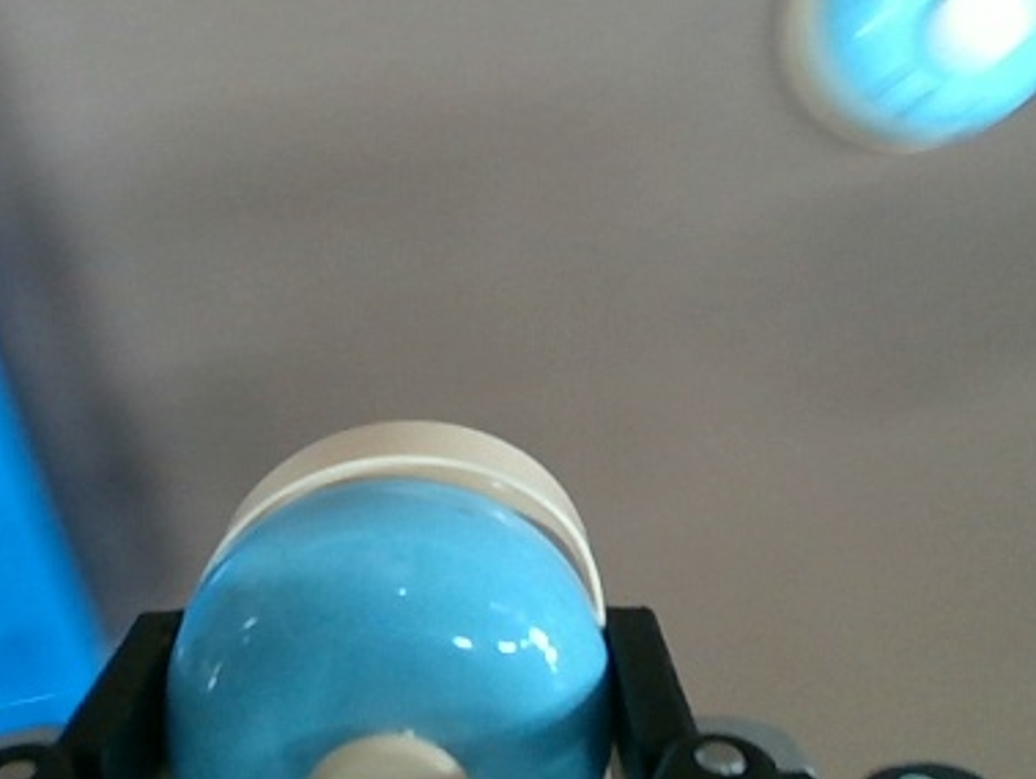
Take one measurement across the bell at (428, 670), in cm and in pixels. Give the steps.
Actual span ≈ 5.3 cm
Edges: (171, 670), (607, 670)
Apparent span = 607 − 171 = 436 px
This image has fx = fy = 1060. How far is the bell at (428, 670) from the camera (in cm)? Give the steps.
Distance from the camera = focal length × actual span / apparent span = 1060 × 5.3 / 436 = 12.9 cm
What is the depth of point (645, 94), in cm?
28.5
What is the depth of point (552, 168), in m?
0.292
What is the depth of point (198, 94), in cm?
29.3
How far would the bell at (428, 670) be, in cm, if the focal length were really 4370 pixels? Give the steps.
Distance from the camera = focal length × actual span / apparent span = 4370 × 5.3 / 436 = 53.1 cm
